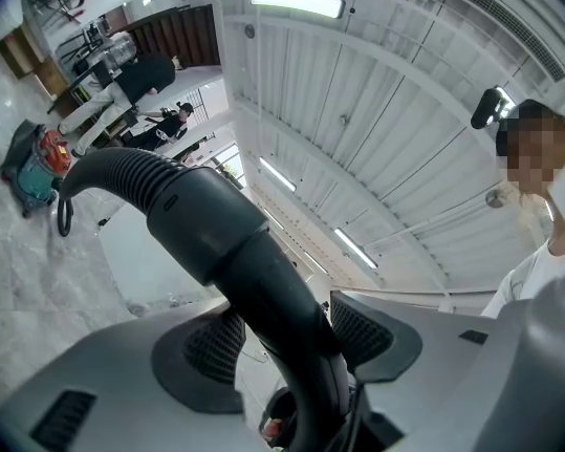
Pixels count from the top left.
Q1. Need depth of the spot at (x=139, y=227) from the camera. I need it in metres. No need to be exact. Return JSON.
A1. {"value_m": 1.0}

Q2. How far away does the spot at (x=325, y=177) sit from the point where this was shot? I need it in metres. No need to be exact. Return JSON.
A2. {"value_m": 2.8}

Q3. Depth difference? the spot at (x=331, y=151) vs. the spot at (x=405, y=109). I need it in metres. No need to be exact. Return JSON.
A3. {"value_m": 1.2}

Q4. Could you check if the spot at (x=415, y=243) is closer to the camera than 4 metres? Return JSON.
A4. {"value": true}

Q5. Under 1 metre from the camera, the spot at (x=393, y=179)? Return JSON.
A5. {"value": false}

Q6. Say the depth of the spot at (x=333, y=126). I need it in metres. No need to be exact. Return JSON.
A6. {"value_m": 1.9}

Q7. Let me check the distance from the spot at (x=333, y=126) to the spot at (x=393, y=179). I need it in metres. No need to be exact. Return JSON.
A7. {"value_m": 1.1}

